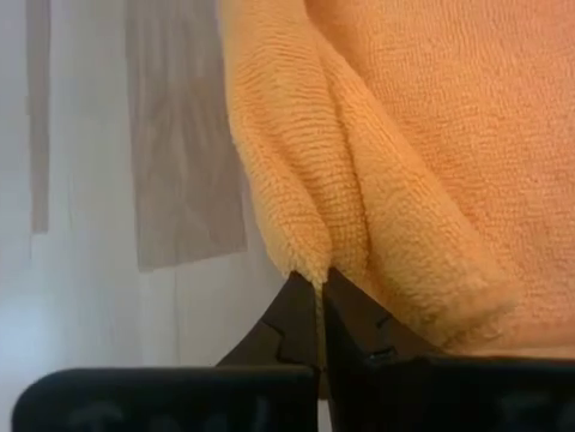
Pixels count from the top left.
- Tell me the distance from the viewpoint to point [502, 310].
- Depth: 10.0 centimeters.
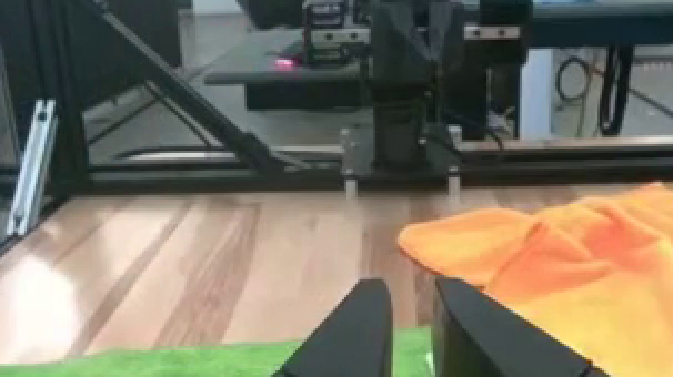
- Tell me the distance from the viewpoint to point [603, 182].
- Depth: 75.5 centimeters.
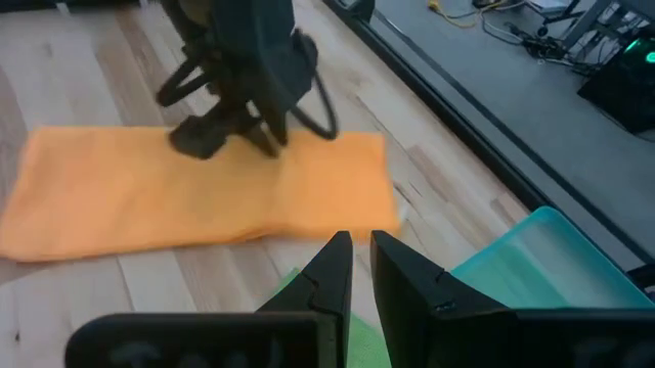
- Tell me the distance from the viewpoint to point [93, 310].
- Depth: 27.1 centimeters.
